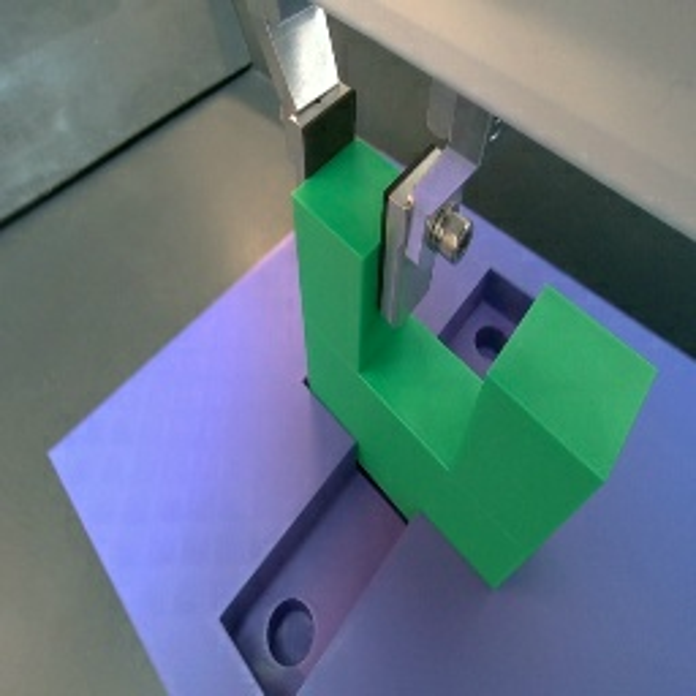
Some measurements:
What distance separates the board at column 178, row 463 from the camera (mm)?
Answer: 184 millimetres
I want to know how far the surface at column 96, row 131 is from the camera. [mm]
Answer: 378 millimetres
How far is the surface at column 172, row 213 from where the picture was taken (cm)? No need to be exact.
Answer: 35 centimetres
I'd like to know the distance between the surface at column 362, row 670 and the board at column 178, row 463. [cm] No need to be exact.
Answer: 10 centimetres
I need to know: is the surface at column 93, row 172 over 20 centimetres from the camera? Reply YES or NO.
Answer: YES
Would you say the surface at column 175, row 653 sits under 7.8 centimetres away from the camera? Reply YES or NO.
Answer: NO
